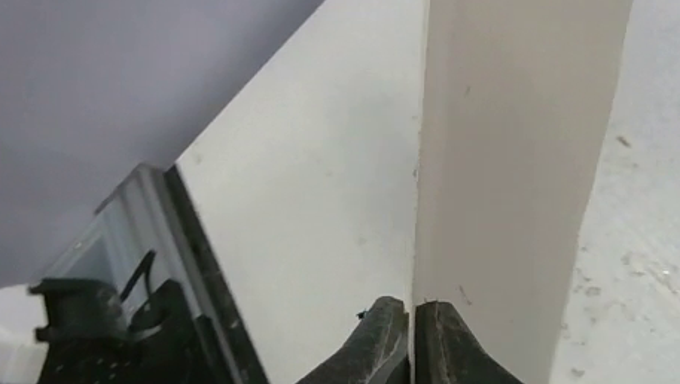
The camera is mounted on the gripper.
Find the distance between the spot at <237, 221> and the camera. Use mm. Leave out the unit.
676

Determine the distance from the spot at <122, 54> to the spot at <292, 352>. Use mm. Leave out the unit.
375

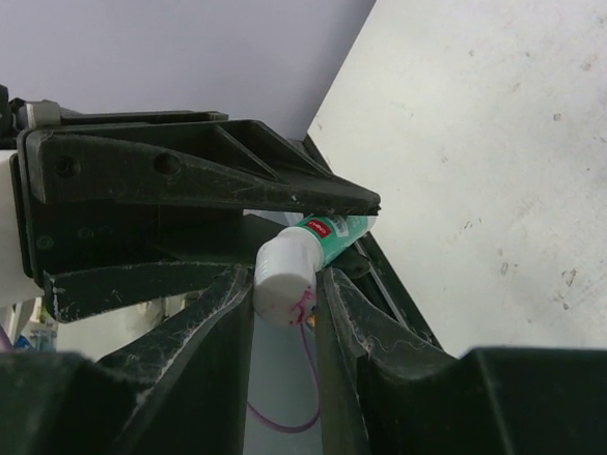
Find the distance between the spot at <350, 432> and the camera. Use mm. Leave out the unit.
73

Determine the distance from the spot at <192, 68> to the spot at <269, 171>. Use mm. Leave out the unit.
562

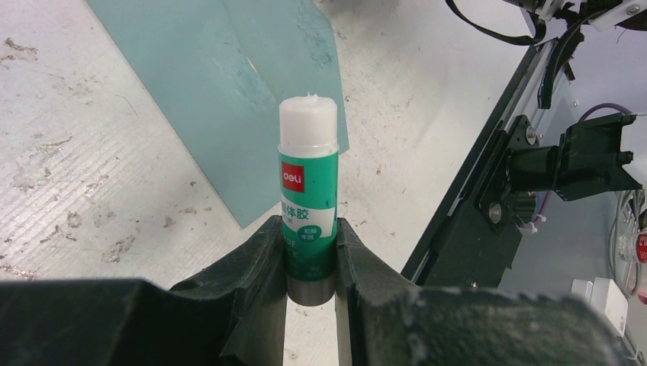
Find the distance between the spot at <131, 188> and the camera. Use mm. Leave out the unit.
226

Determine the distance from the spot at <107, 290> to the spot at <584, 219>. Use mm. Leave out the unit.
816

